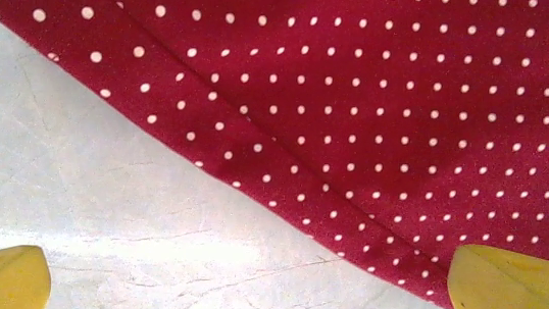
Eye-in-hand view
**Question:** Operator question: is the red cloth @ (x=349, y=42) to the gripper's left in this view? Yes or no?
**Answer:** No.

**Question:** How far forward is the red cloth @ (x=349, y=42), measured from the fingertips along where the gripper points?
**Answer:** 9.1 centimeters.

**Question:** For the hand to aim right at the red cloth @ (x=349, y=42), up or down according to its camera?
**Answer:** Up.

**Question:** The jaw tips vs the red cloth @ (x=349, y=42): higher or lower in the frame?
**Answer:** Lower.

